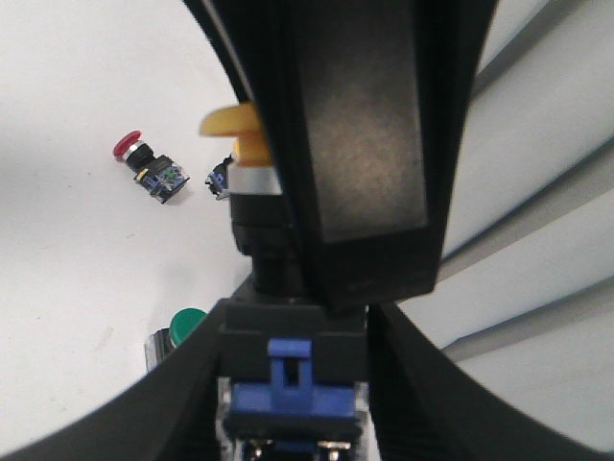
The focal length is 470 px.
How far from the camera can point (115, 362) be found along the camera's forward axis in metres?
0.416

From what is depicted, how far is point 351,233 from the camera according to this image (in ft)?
0.275

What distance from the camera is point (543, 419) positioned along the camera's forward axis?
17.03 inches

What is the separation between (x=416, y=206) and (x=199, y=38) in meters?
0.715

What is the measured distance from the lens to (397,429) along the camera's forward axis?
0.063m

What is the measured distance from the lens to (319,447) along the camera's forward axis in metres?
0.094

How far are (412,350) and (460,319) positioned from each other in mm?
426

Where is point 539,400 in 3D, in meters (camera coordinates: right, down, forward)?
(0.213, 0.163, 0.432)

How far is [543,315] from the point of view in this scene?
0.443 metres

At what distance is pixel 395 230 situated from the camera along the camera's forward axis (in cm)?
8.5

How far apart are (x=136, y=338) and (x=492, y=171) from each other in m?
0.360

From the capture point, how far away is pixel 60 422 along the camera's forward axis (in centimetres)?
37.0

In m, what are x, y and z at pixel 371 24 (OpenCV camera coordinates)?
(0.010, -0.029, 0.071)

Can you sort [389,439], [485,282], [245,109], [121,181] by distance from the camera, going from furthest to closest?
[121,181] → [485,282] → [245,109] → [389,439]

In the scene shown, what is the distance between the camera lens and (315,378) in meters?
0.092

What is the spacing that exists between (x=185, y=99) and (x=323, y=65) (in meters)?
0.603

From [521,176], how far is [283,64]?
0.396 metres

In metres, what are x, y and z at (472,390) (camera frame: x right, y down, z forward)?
(0.029, 0.029, 0.081)

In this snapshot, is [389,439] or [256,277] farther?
[256,277]

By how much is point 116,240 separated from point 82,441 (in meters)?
0.441

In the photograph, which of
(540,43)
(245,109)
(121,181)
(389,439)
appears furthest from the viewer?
(121,181)

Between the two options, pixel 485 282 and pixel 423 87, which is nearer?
pixel 423 87

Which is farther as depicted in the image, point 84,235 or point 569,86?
point 84,235
